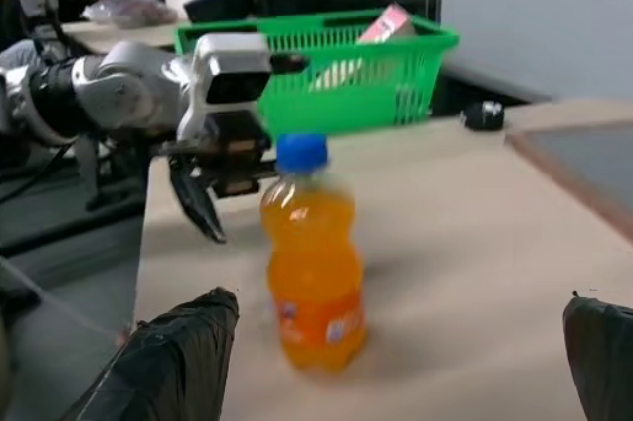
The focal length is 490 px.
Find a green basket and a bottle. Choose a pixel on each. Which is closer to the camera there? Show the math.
Green basket: at (353, 87), depth: about 66.4 cm
Bottle: at (307, 210), depth: about 25.7 cm
Depths: 25.7 < 66.4
Closer to the camera: bottle
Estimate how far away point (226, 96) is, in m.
0.332
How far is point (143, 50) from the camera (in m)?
0.371
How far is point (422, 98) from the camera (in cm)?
69.4
